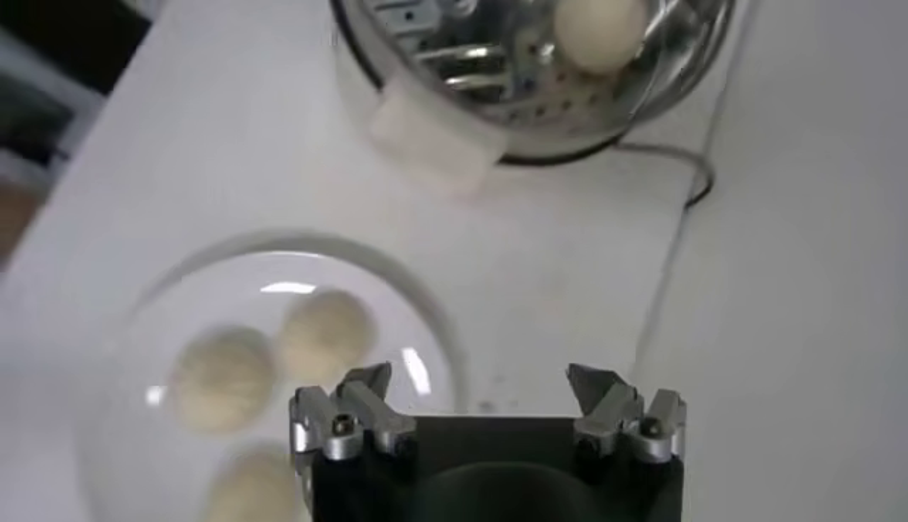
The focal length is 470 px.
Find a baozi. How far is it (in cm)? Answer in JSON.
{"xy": [327, 334], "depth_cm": 42.7}
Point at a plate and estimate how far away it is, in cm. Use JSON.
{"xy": [419, 334], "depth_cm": 43.8}
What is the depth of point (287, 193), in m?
0.437
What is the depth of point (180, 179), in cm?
41.9
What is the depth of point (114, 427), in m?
0.385
